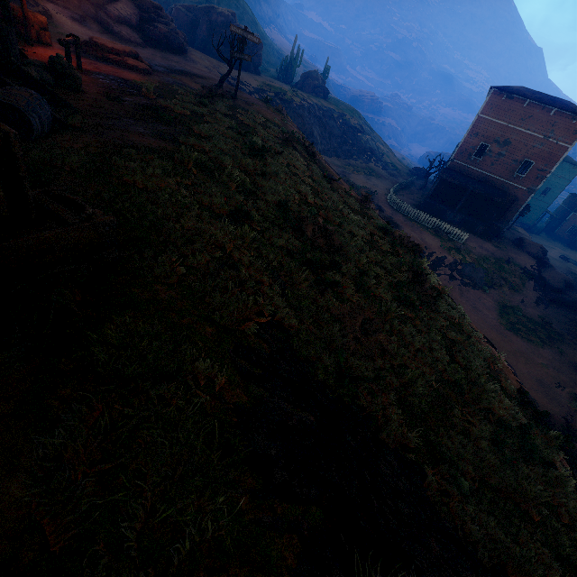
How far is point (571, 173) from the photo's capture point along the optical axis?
4528 cm

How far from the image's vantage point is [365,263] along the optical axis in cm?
784

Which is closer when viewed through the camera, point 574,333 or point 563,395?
point 563,395

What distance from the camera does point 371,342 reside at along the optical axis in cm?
479

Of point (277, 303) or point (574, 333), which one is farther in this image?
point (574, 333)

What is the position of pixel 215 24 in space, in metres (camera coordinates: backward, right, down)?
(-36.44, -9.17, -33.31)

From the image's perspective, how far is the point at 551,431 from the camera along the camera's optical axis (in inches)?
240

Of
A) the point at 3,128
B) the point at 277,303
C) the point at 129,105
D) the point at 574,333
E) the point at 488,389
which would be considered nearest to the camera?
the point at 3,128

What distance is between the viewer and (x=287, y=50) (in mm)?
74000

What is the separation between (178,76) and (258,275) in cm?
1947

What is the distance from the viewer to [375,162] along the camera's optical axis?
42.2 m

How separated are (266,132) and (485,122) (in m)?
24.7

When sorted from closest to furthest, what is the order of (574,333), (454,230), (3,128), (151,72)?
(3,128), (151,72), (574,333), (454,230)

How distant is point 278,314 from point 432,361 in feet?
13.7

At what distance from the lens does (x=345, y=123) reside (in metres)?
42.3

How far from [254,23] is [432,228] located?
60.9 metres

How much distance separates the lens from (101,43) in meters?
14.0

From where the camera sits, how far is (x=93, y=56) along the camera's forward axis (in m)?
14.0

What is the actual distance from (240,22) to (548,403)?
237 ft

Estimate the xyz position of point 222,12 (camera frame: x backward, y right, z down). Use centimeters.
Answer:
(-3594, -825, -3442)

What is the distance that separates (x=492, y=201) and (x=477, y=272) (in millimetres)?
9767

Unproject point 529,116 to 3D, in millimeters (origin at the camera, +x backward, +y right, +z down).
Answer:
(-24844, 20768, -14790)

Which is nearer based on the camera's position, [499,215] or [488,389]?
[488,389]
